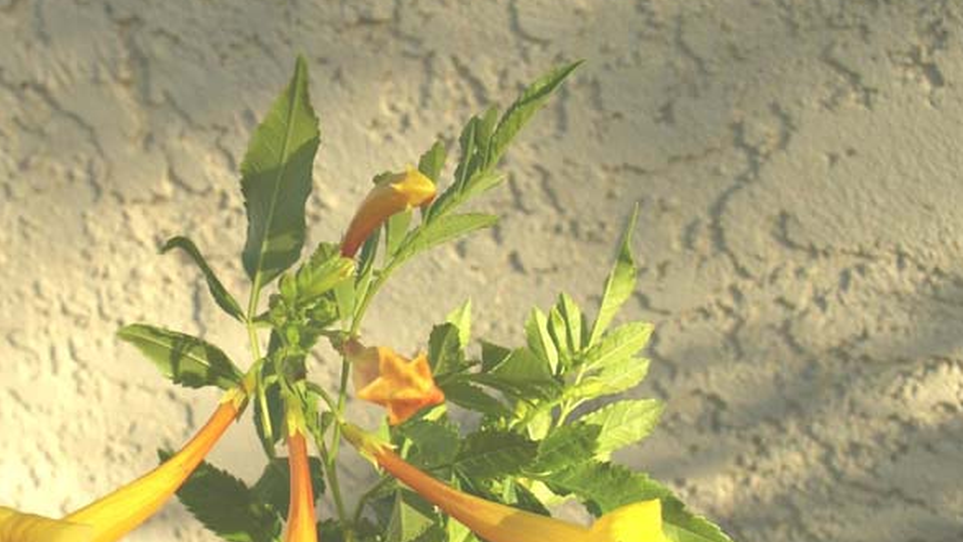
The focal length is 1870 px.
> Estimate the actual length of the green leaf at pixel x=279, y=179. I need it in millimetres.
43
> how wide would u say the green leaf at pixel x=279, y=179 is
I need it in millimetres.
13
